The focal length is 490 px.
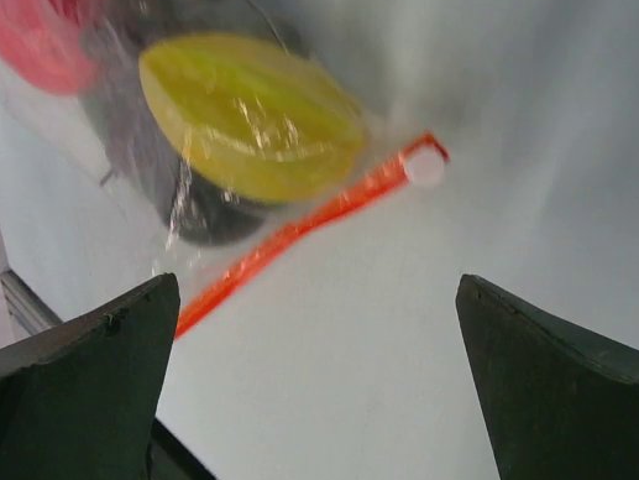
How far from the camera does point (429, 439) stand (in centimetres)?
26.0

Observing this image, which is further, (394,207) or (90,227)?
(90,227)

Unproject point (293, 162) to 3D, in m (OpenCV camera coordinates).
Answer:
(-0.011, -0.033, 0.203)

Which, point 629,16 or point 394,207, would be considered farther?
point 394,207

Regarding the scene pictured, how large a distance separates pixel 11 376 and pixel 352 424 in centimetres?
25.1

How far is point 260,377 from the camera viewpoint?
0.348 metres

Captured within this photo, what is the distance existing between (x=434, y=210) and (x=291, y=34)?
0.372 feet

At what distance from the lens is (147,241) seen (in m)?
0.393

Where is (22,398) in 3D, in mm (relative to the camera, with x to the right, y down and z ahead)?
(-45, 24, 73)

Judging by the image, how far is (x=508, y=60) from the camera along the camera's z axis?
0.178 m

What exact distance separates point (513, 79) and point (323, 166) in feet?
0.270

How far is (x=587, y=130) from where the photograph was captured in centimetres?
16.8

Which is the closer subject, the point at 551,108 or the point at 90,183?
the point at 551,108

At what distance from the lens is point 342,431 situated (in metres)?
0.306

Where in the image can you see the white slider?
(423, 162)

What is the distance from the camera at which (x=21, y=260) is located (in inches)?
25.72

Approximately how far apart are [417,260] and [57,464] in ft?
0.575

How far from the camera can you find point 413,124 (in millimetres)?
210
